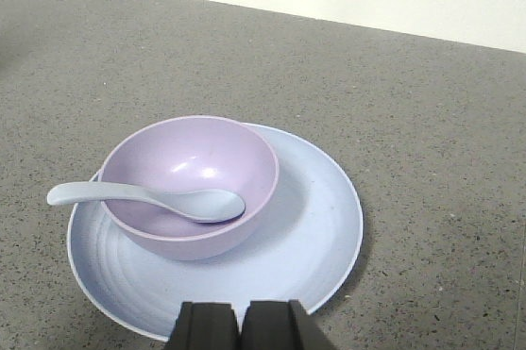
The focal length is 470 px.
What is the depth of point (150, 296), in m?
0.335
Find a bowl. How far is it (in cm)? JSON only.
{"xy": [188, 153], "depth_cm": 40.1}
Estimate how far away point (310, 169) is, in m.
0.403
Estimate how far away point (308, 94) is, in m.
0.514
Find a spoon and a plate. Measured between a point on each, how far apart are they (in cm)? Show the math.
Spoon: pixel (212, 205), depth ≈ 38.5 cm
Plate: pixel (299, 257), depth ≈ 35.7 cm
Offset in the image plane ≈ 7.9 cm
Depth offset = 38.5 − 35.7 = 2.8 cm
Straight-line distance = √(offset in the image plane² + depth offset²) = √(7.9² + 2.8²) = 8.4 cm
